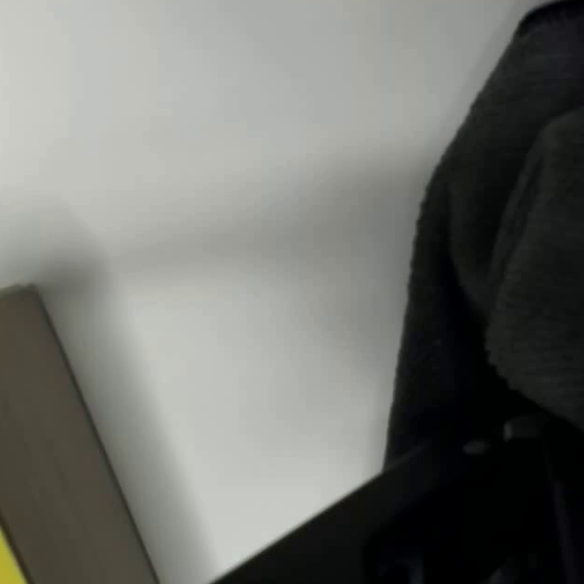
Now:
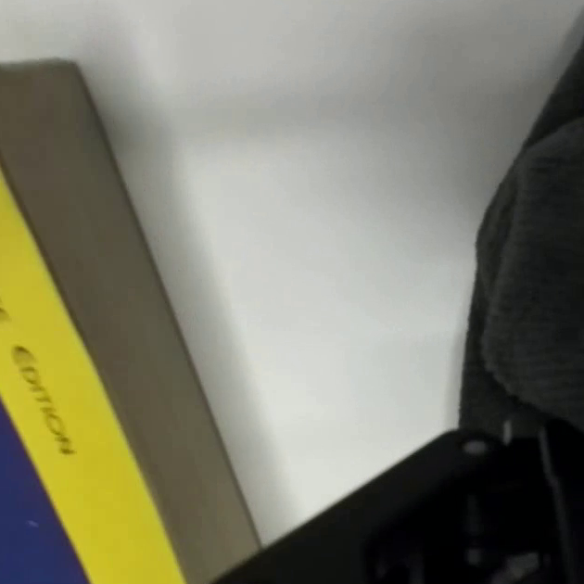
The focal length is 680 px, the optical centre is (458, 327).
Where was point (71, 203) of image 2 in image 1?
[28, 441]
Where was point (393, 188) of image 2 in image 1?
[379, 380]
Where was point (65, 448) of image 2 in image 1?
out of view
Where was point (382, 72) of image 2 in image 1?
[359, 266]
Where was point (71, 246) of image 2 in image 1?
[28, 491]
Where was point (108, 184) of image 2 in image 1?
[70, 408]
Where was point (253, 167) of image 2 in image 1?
[228, 373]
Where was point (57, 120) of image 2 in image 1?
[14, 352]
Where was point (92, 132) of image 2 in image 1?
[51, 355]
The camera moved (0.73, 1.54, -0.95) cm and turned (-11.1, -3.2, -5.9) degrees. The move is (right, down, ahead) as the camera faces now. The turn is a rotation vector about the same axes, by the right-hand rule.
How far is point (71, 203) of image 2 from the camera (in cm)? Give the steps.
Match in image 1: (28, 441)
Lens distortion: small
Corrected for the turn = (28, 441) rotated by (11.1, 3.2, 5.9) degrees = (80, 266)
Parallax in y = 266 - 203 = 63 px
Pixels from centre = 266 - 327 = -61 px
Depth = (focal length × move down - pixels from centre × move ahead) / parallax = (680 × 1.54 - (-61) × (-0.95)) / 63 = (1047.2 - 57.95) / 63 = 989.25 / 63 = 15.7 cm
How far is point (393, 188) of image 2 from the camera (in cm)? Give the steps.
Match in image 1: (379, 380)
Lens distortion: small
Corrected for the turn = (379, 380) rotated by (11.1, 3.2, 5.9) degrees = (419, 242)
Parallax in y = 242 - 188 = 54 px
Pixels from centre = 242 - 327 = -85 px
Depth = (focal length × move down - pixels from centre × move ahead) / parallax = (680 × 1.54 - (-85) × (-0.95)) / 54 = (1047.2 - 80.75) / 54 = 966.45 / 54 = 17.9 cm
